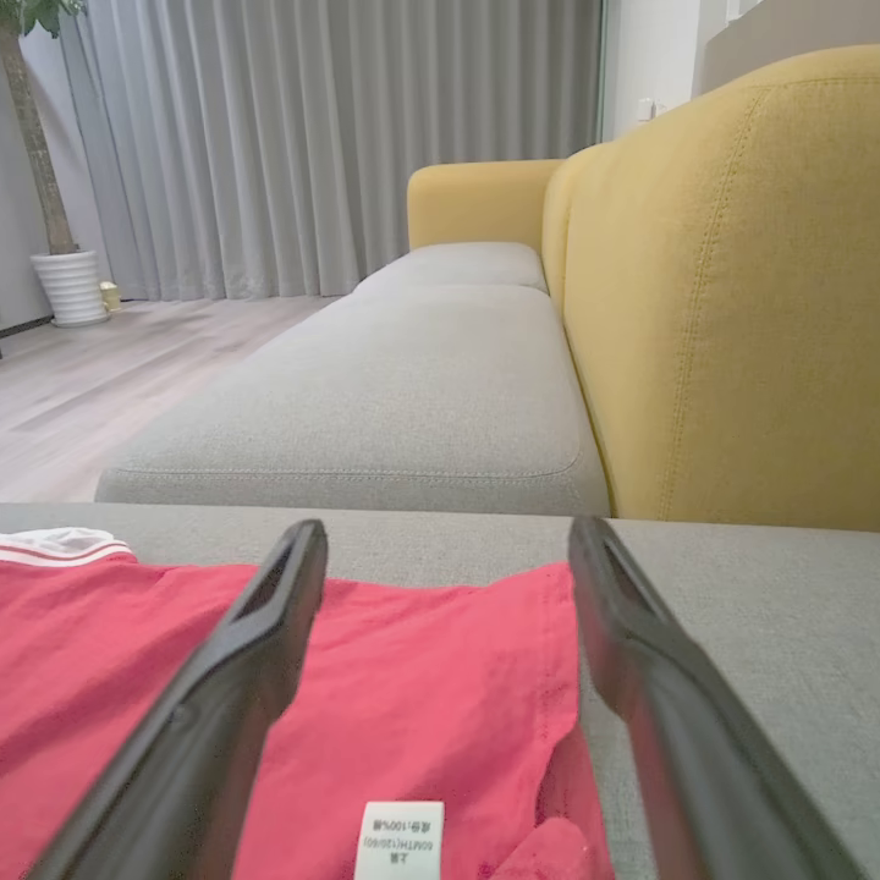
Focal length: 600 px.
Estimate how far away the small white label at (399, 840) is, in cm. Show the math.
True size ~ 2.4 cm
Edge pixels: (359, 840), (440, 840)
Size in pixels = 440 - 359 = 81 px
Depth = focal length * true size / size in pixels = 600 * 2.4 / 81 = 17.8 cm
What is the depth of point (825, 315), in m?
0.433
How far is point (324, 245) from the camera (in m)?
3.690
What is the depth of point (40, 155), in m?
2.961
